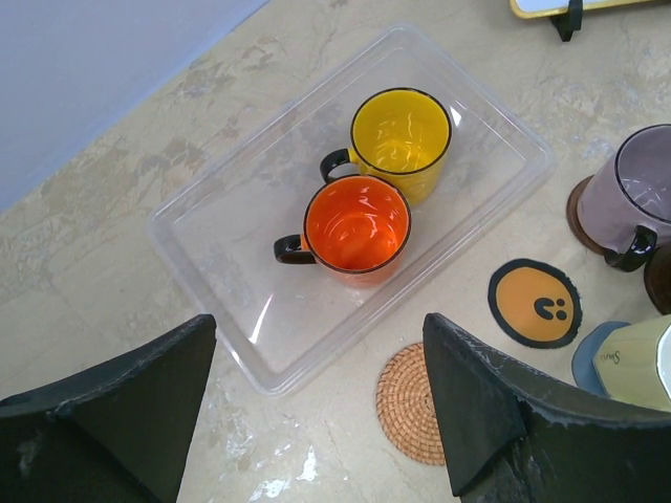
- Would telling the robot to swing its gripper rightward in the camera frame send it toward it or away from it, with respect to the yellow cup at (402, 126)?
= toward it
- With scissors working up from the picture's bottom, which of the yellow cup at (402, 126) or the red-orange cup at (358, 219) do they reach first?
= the red-orange cup
